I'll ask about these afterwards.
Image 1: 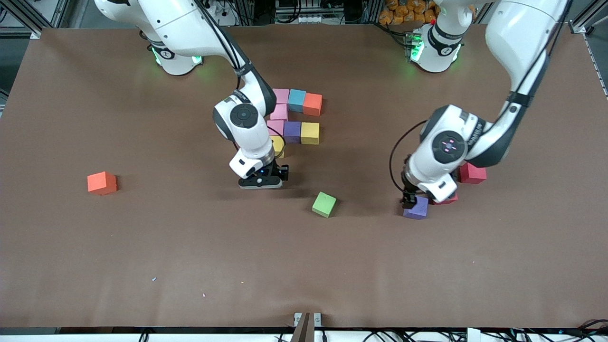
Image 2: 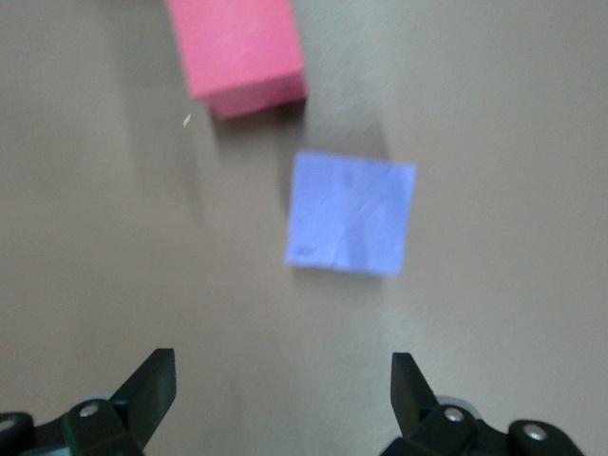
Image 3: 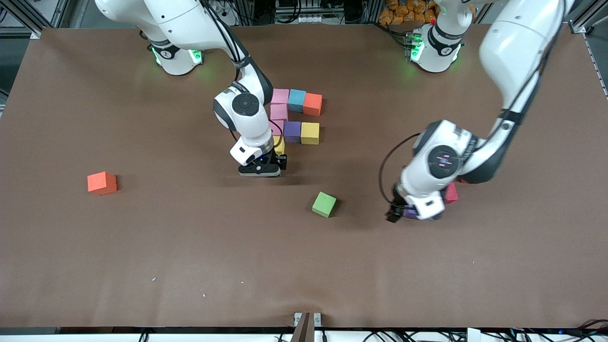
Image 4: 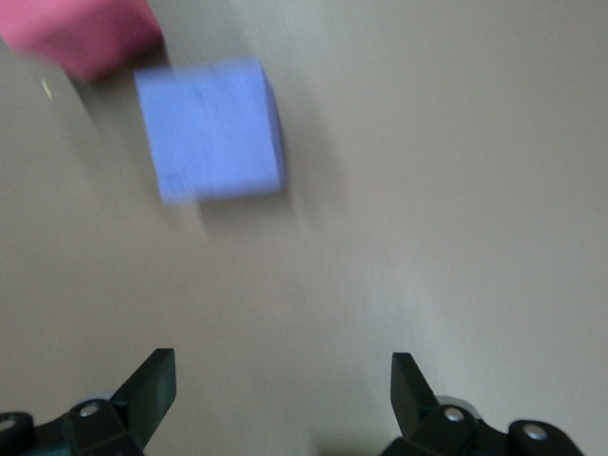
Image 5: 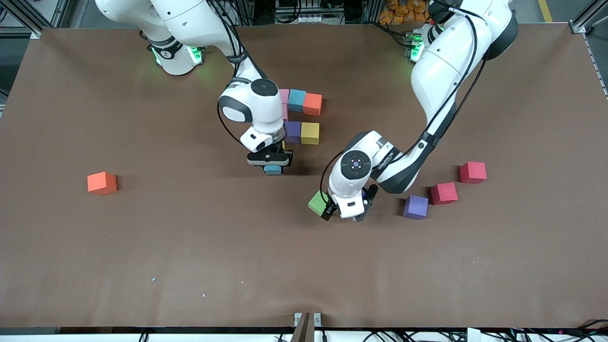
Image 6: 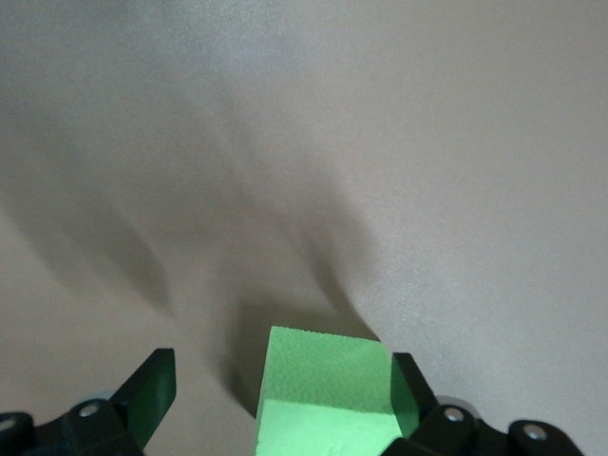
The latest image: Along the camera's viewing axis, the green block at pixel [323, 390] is 15.2 cm out.
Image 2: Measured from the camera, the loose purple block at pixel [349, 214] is 19.4 cm away.
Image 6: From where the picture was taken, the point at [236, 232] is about 18.1 cm away.
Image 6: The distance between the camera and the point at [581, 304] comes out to 19.7 cm.
